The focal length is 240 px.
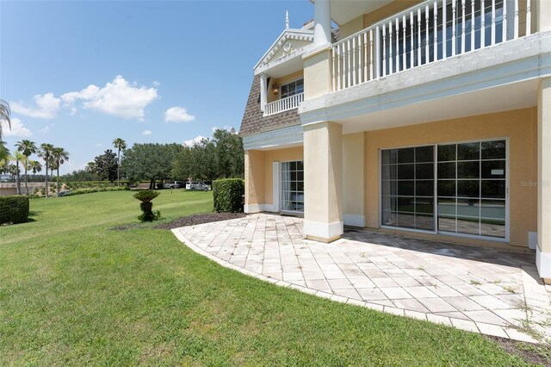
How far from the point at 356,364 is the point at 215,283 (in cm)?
246

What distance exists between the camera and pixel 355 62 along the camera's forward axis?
6.16 m

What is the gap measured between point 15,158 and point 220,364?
26.3m

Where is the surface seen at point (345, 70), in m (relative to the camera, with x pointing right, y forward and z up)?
(1.83, 6.28, 2.95)

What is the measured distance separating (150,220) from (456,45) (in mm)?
11841

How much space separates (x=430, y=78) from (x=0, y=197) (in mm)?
20725

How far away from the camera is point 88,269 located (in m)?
4.71

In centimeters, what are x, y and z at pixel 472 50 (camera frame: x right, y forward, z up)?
(341, 417, 231)

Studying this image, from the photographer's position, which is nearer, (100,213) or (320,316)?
(320,316)

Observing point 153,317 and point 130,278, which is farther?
point 130,278

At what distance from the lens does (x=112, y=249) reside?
597 centimetres

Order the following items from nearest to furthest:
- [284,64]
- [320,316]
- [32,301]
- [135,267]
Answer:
[320,316] → [32,301] → [135,267] → [284,64]

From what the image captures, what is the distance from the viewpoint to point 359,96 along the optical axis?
18.2ft

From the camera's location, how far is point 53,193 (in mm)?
39688

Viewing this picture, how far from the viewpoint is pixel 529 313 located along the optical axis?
2920 millimetres

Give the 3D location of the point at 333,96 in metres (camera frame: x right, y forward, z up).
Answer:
(1.43, 5.93, 2.13)

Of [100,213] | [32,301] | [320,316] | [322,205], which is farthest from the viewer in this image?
[100,213]

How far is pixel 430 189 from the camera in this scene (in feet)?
21.7

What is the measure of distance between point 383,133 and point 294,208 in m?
5.21

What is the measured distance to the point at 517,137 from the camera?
5.28m

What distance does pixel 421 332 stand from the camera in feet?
8.36

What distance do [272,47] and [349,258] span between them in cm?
950

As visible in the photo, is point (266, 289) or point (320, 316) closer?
point (320, 316)
